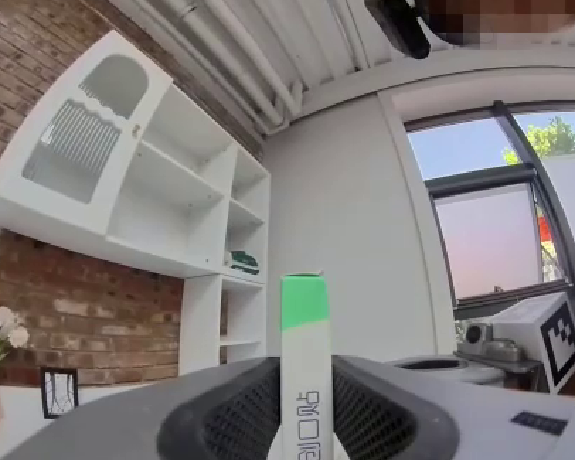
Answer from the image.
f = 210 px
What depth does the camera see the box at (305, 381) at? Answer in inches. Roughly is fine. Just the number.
3
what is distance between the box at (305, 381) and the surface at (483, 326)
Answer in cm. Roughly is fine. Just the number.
17
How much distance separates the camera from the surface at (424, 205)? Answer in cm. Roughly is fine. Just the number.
106
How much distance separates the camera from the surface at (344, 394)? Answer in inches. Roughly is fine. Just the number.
3
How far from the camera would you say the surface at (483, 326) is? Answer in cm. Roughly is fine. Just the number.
13
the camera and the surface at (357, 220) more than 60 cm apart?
yes
